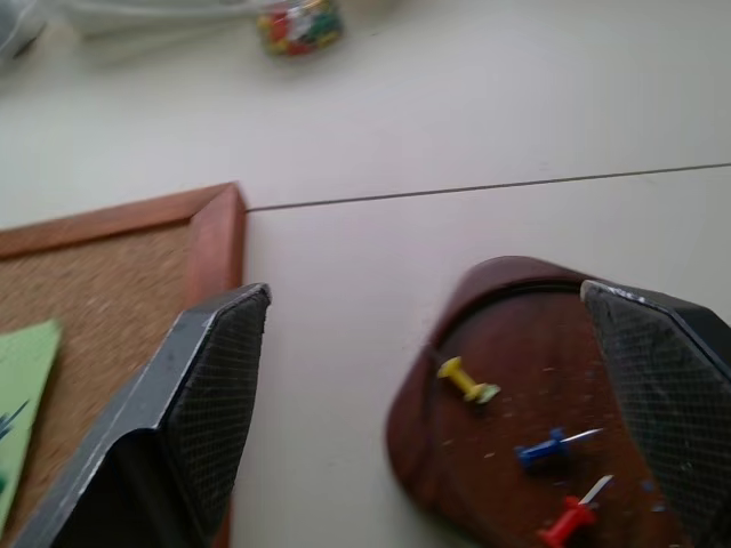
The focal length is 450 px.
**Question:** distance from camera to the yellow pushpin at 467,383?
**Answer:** 142 mm, roughly.

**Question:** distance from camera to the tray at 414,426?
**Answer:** 136 mm, roughly.

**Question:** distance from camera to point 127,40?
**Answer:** 350 mm, roughly.

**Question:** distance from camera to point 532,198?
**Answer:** 196 mm, roughly.

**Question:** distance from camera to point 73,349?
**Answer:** 166 mm, roughly.

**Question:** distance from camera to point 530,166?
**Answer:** 207 mm, roughly.

